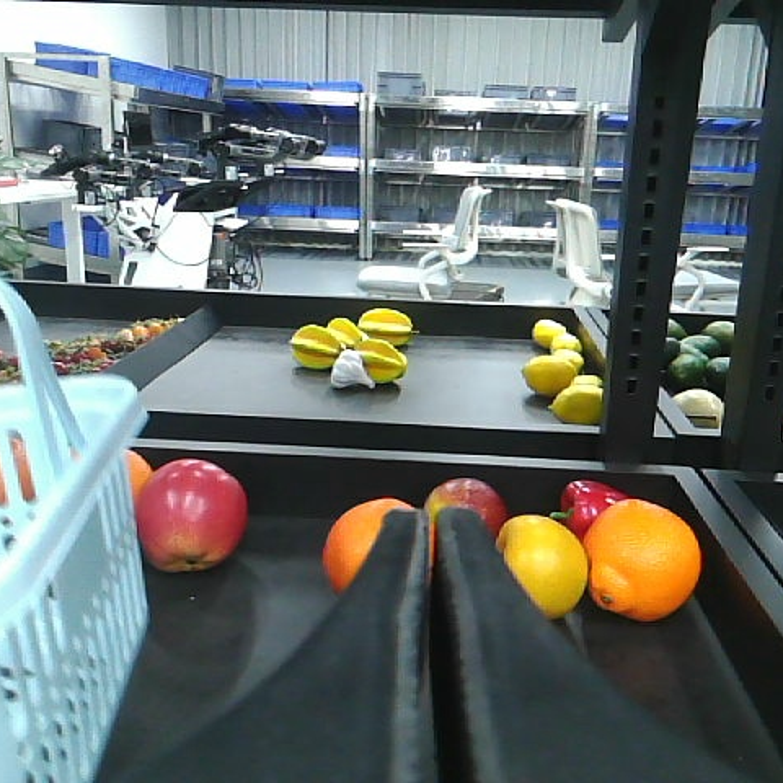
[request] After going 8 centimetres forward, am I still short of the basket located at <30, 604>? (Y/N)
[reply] Y
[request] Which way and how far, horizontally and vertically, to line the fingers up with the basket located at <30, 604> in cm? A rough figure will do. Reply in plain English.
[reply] Go 16 centimetres to the left and 13 centimetres down.
